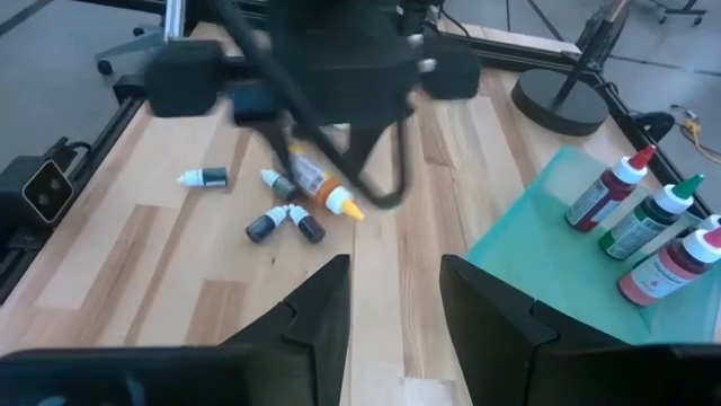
Input: Is the cap seen at (702,243) to your left, gripper-wise?
Output: no
Input: Is the red-capped bottle seen at (612,187) to your left, gripper-wise?
Output: no
Input: Is the bigger orange bottle seen at (319,184) to your left, gripper-wise?
Output: yes
Input: remaining gripper advance to the cap seen at (702,243)? No need to be exact.
Output: In the pointing direction, the distance still to close between the jaws and the cap seen at (702,243) is 19cm.
